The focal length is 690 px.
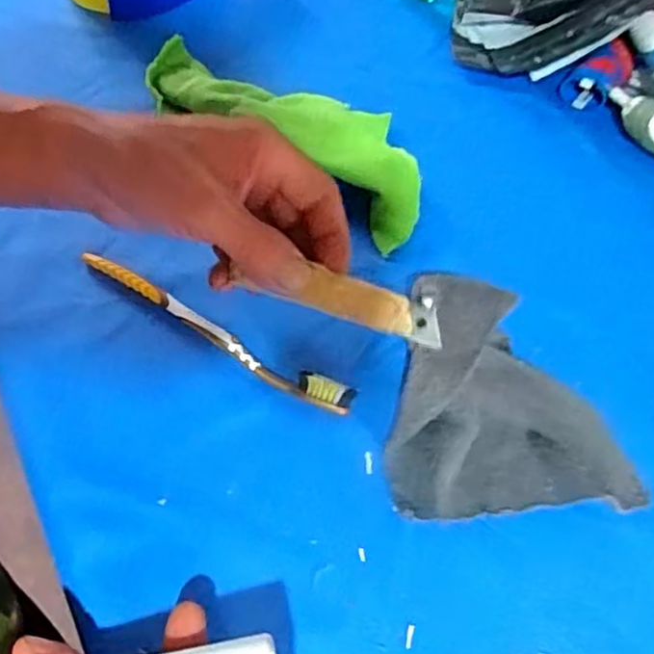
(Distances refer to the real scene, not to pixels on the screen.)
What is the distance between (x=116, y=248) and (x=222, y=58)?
20.7cm

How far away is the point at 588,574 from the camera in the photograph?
14.15 inches

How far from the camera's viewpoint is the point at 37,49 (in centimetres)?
51.5

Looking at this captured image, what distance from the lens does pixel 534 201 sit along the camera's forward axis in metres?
0.500

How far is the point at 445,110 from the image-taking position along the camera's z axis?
1.747 ft

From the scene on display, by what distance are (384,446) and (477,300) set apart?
0.298ft

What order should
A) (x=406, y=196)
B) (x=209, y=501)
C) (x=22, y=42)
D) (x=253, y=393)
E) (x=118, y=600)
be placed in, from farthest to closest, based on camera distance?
(x=22, y=42), (x=406, y=196), (x=253, y=393), (x=209, y=501), (x=118, y=600)

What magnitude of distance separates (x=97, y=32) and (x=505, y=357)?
15.50 inches

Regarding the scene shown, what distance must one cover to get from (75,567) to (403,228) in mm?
275

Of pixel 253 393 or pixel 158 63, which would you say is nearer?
pixel 253 393

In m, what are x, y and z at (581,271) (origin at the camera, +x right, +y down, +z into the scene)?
(0.160, -0.036, 0.477)

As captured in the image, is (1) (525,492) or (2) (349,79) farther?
(2) (349,79)

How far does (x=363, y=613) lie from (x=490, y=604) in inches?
2.41

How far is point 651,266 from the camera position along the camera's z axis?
0.477m

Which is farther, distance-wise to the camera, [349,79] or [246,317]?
[349,79]

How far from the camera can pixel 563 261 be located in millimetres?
479

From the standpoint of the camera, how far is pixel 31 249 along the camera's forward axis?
16.05 inches

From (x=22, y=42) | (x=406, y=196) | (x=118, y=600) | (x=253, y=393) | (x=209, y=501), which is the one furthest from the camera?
(x=22, y=42)

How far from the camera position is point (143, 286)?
39.6 cm

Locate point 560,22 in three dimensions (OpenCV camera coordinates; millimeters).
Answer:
(170, -227, 553)

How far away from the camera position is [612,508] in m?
0.375

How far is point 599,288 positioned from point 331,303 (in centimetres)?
21.2

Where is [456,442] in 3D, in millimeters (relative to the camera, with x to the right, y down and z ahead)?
(63, 59, 365)
